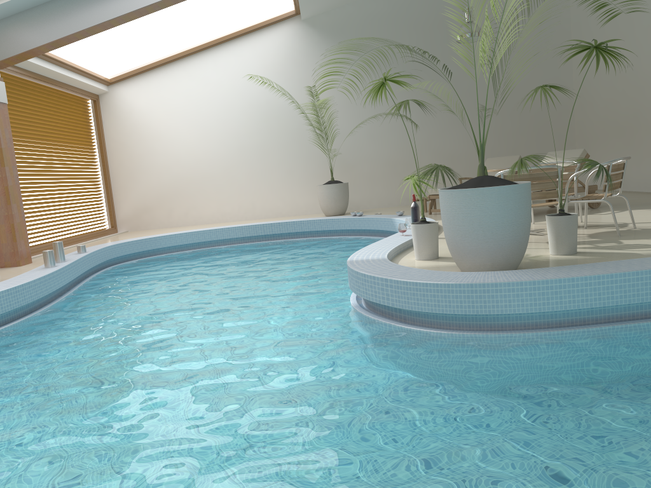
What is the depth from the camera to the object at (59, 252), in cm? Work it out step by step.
Opposite edges: (57, 241), (60, 262)
Physical size parallel to the image plane ≈ 26.4 cm
Apparent size = √((60 - 57)² + (262 - 241)²) = 21 px
Focal length ≈ 560 px
Depth = focal length × physical size / apparent size = 560 × 26.4 / 21 = 704.0 cm
